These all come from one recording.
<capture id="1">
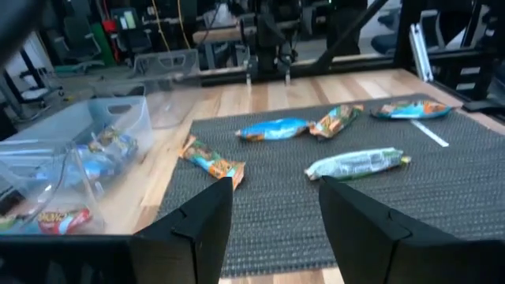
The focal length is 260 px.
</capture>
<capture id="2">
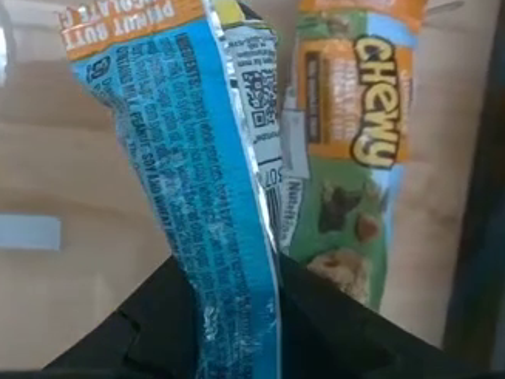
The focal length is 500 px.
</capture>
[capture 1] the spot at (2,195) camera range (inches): 14
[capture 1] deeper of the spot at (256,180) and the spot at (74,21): spot at (74,21)
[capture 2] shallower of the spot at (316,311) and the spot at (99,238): spot at (316,311)
